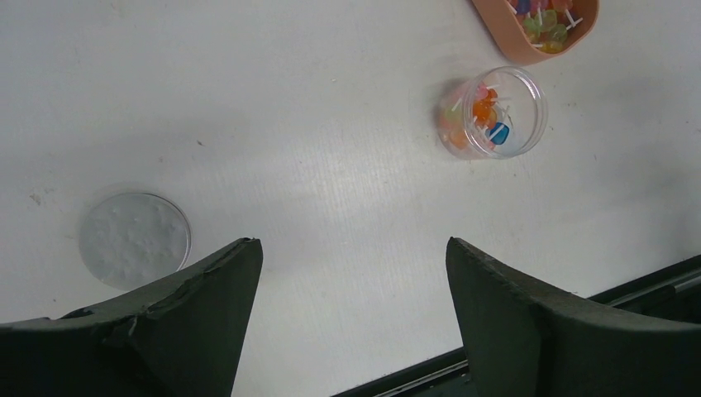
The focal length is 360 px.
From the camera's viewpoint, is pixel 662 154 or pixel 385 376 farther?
pixel 662 154

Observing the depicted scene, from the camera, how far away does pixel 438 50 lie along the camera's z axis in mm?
367

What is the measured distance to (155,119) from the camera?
1.008 ft

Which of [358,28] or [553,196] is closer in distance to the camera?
[358,28]

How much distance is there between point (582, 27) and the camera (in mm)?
367

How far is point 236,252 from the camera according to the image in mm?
121

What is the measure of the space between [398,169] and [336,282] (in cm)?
12.9

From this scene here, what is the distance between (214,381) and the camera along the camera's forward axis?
0.334 ft

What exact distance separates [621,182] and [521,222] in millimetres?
151

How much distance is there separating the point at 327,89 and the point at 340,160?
0.225 ft

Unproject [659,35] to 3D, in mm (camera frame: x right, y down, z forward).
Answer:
(374, -206, 437)

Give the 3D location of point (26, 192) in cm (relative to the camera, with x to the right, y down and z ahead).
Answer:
(-26.8, -0.8, 28.8)

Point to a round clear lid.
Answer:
(134, 240)

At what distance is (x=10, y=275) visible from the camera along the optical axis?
289 millimetres

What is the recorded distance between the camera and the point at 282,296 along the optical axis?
1.135 ft

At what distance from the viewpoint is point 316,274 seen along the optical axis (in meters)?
0.353

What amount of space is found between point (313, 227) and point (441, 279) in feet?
0.493

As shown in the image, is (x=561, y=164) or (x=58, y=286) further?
(x=561, y=164)
